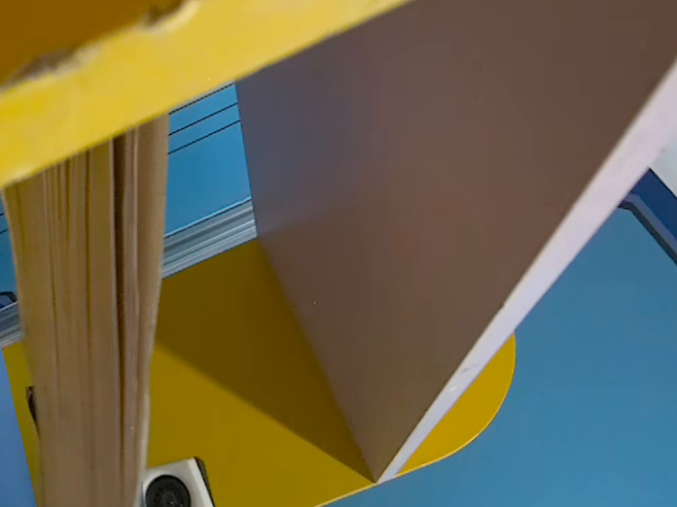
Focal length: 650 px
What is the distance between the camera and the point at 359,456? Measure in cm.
I'd estimate 52.5 cm.
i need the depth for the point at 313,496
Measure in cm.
Looks like 51.3 cm.
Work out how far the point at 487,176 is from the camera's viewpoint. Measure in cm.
16.9 cm from the camera.
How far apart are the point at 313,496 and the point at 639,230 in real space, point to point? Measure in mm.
Best guess: 668 mm.
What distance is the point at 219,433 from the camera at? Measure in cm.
The camera is 52.4 cm from the point at 219,433.
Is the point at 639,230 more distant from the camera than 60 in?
no
